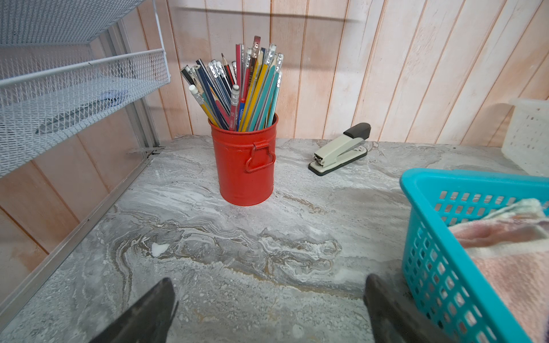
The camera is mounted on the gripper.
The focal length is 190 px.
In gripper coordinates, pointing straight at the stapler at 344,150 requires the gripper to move down.
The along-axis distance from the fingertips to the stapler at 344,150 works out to 29.2 cm.
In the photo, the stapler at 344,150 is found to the right of the gripper.
